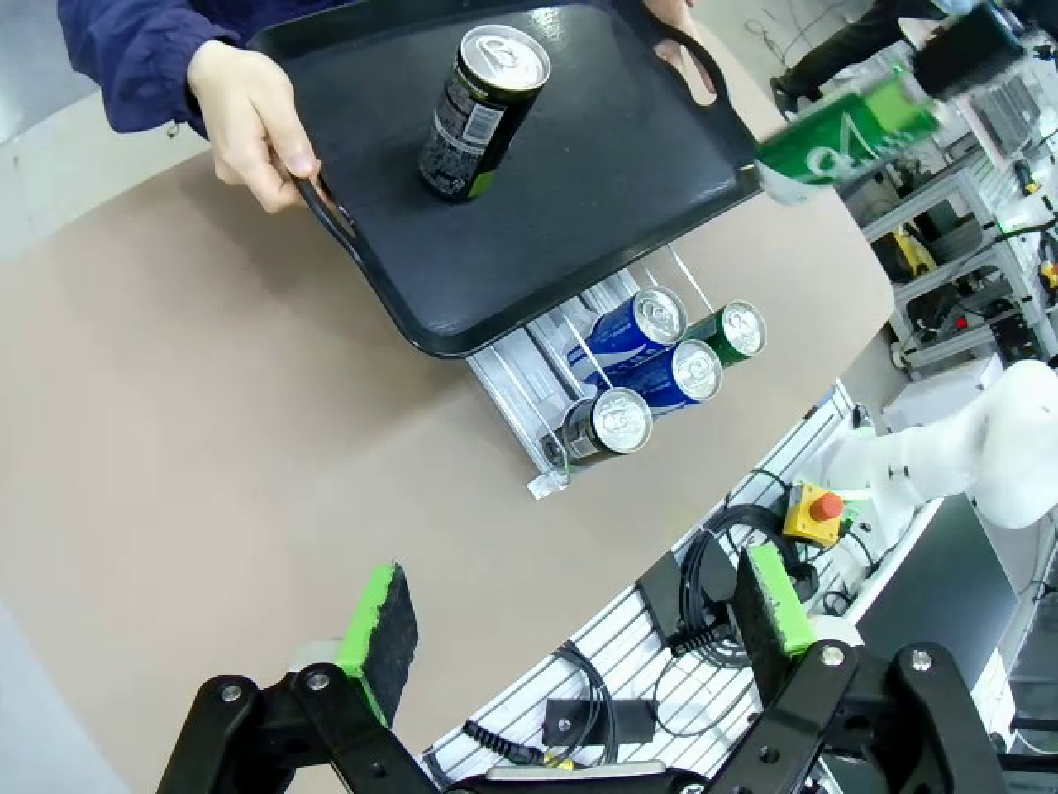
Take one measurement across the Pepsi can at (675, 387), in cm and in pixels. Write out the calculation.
Actual span ≈ 4.8 cm
Endpoints: (658, 354), (685, 405)
Span in the image = √((685 - 658)² + (405 - 354)²) = 58 px
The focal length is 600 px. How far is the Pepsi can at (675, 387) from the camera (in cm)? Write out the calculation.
Distance = focal length · actual span / span in the image = 600 · 4.8 / 58 = 49.7 cm
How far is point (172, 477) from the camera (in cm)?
44.3
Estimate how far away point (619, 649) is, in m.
0.708
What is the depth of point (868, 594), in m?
0.794
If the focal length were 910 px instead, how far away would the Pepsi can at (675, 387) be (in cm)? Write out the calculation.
Distance = focal length · actual span / span in the image = 910 · 4.8 / 58 = 75.3 cm
